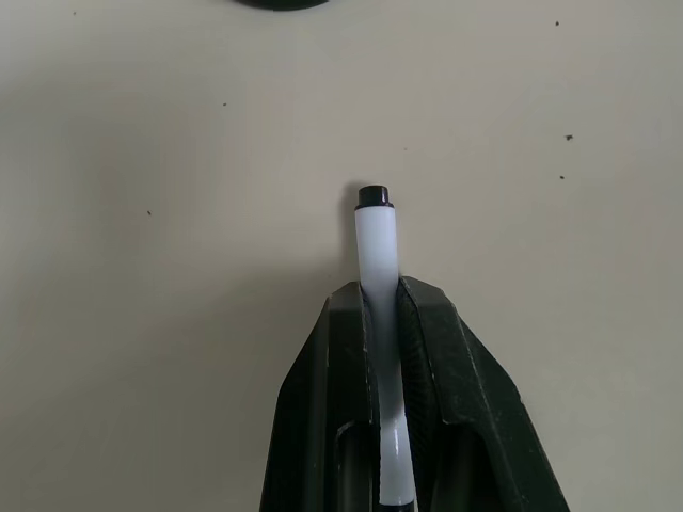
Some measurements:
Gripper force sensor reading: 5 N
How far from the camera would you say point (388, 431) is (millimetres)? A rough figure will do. 91 millimeters
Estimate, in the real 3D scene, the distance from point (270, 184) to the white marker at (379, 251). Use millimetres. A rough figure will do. 33 millimeters
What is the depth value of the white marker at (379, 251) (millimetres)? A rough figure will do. 98 millimeters
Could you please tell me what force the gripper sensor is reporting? The gripper force sensor is reporting 5 N.
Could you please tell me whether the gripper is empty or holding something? Holding something
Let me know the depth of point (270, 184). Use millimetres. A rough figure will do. 106 millimeters
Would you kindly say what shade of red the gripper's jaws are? They're black, not red
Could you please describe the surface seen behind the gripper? A plain, pale surface with dark specks
